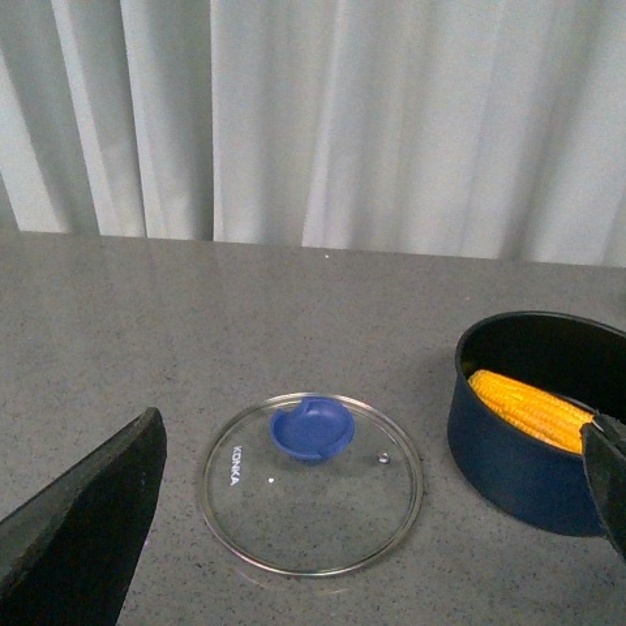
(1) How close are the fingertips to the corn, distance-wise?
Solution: 31.0 centimeters
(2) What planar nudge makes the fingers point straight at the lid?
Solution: 1.5 centimeters to the left, 22.9 centimeters down
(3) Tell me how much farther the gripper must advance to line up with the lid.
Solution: 19.5 centimeters
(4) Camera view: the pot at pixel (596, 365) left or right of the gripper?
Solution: right
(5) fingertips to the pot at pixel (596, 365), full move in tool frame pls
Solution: 22.5 centimeters to the right, 18.3 centimeters down, 28.2 centimeters forward
